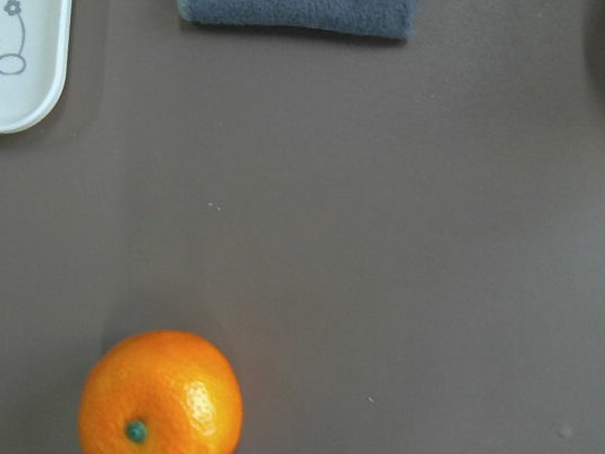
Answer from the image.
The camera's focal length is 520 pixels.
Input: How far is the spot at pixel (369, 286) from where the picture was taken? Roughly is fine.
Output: 0.26 meters
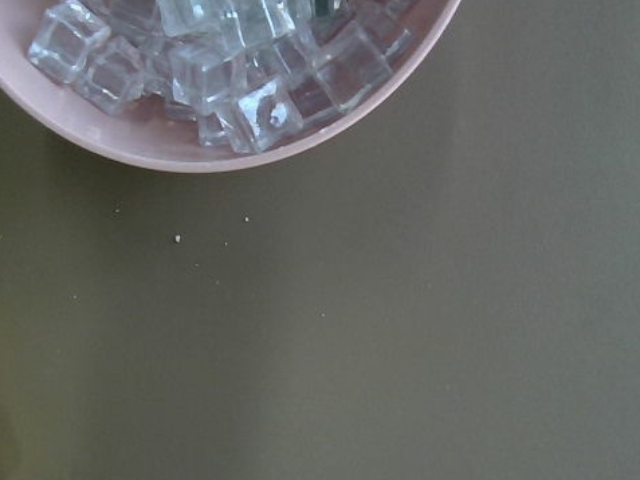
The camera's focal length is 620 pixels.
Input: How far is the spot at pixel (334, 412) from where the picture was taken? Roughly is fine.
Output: 0.32 meters
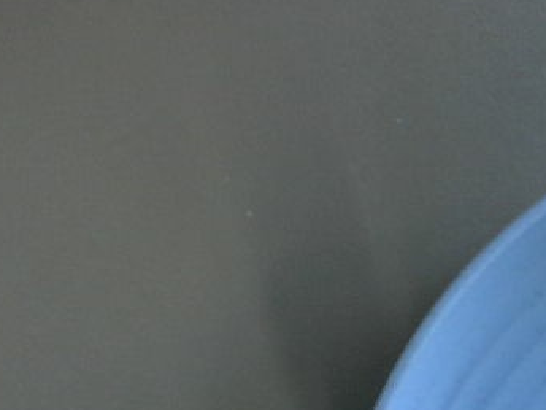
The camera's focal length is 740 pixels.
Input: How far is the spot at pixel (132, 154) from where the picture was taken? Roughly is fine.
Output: 0.17 meters
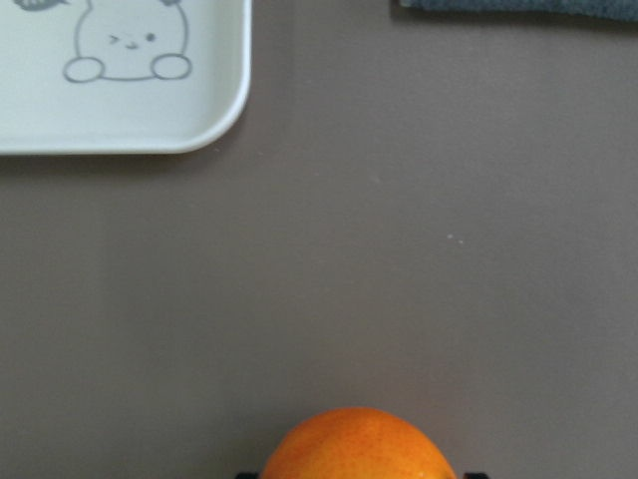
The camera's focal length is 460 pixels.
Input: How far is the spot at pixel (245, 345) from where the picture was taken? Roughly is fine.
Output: 0.19 meters
